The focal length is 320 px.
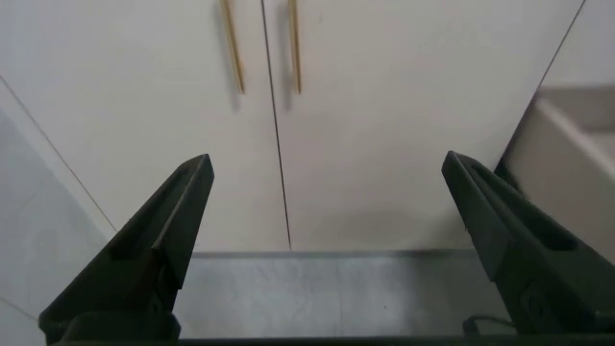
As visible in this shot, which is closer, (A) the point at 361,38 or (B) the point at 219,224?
(A) the point at 361,38

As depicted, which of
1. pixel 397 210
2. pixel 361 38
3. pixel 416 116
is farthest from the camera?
pixel 397 210

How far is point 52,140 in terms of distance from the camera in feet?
1.668

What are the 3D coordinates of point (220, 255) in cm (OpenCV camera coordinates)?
(-22.6, 21.6, 83.2)

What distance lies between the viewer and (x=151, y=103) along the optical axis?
462 mm

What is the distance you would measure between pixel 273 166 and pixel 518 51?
40.1cm

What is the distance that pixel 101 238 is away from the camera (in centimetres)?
68.8

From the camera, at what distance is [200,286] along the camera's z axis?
78.3cm

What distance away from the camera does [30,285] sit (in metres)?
0.523

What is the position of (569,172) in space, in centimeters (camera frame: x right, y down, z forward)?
(38.1, -0.2, 44.4)

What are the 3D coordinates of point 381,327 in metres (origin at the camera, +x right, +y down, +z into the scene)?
(0.176, 0.350, 0.709)

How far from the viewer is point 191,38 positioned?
0.398 metres

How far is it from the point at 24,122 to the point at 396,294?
2.659 ft

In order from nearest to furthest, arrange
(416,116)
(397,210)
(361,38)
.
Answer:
(361,38)
(416,116)
(397,210)

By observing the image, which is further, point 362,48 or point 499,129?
point 499,129

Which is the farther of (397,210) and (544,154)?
(397,210)

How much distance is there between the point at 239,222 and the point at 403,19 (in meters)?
0.479

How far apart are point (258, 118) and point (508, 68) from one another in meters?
0.367

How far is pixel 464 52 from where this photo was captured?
16.42 inches

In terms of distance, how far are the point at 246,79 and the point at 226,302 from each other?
0.556 m

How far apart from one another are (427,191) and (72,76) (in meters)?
0.610

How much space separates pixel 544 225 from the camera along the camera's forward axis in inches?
3.31

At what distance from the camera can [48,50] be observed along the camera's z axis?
407 mm
